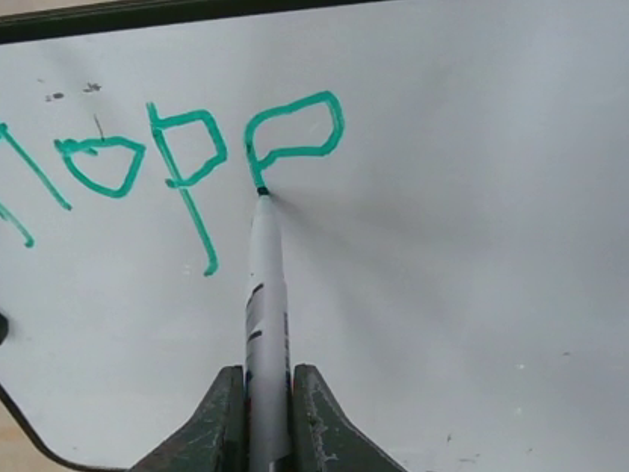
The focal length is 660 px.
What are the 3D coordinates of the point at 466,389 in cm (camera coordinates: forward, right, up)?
(22.5, 5.2, -5.3)

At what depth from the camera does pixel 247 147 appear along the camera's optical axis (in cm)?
17.6

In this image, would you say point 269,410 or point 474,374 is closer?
point 269,410

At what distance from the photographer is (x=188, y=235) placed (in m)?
0.198

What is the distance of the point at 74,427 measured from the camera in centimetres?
27.4

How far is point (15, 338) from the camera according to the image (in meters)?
0.243

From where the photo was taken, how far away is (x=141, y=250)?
0.205 meters

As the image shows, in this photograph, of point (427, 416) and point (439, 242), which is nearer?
point (439, 242)

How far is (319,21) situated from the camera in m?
0.151

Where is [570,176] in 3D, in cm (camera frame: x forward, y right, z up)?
(16.7, 6.4, 1.5)

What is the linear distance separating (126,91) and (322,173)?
5.5 cm

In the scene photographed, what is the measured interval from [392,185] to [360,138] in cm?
1.6

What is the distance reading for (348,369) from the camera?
22.7cm

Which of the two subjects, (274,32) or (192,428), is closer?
(192,428)

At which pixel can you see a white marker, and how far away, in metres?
(260, 300), 0.149 metres

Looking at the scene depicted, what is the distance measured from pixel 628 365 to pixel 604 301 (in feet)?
0.098

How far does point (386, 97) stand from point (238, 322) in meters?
0.096

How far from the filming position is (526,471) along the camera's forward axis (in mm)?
249
